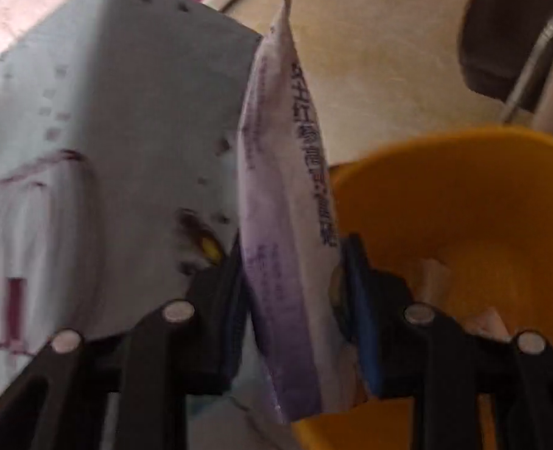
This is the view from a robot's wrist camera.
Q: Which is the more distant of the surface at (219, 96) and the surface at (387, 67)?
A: the surface at (387, 67)
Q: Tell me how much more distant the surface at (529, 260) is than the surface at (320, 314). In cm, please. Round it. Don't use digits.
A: twenty-one centimetres
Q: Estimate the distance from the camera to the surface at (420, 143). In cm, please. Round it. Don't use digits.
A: twenty-one centimetres
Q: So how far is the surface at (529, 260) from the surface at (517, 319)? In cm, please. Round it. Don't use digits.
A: seven centimetres
